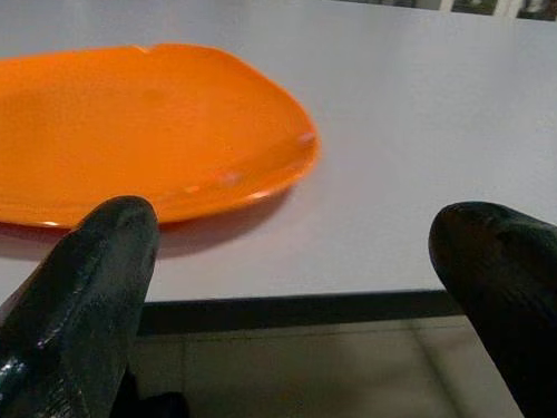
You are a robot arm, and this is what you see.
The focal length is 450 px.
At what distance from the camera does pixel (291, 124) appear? Somewhere near 24.9 centimetres.
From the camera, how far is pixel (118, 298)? Depth: 7.5 centimetres.
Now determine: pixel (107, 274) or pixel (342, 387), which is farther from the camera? Pixel (342, 387).
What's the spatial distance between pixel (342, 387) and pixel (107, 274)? Approximately 92.2 centimetres.
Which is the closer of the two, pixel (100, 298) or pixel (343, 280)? It's pixel (100, 298).
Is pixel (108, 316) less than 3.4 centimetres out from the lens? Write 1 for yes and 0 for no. 0
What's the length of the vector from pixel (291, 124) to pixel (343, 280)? roughly 11.1 centimetres
